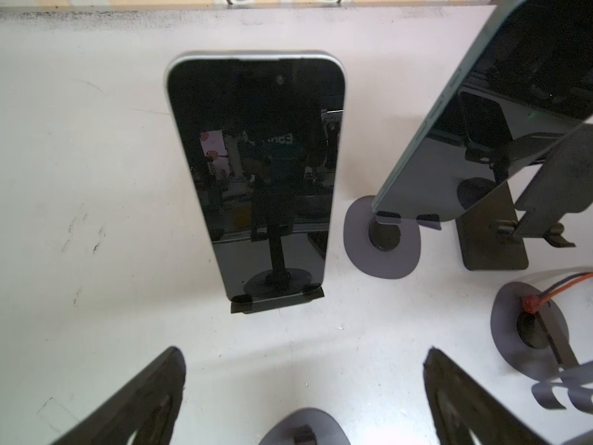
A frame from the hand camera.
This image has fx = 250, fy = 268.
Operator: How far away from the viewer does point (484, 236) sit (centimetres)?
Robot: 25.8 cm.
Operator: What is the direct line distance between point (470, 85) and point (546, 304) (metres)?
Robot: 0.252 m.
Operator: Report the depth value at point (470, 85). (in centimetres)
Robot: 10.0 cm.
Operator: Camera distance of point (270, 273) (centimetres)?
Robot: 17.1 cm.
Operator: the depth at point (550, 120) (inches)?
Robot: 4.4 in.
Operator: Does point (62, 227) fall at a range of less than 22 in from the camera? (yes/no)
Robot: Yes.
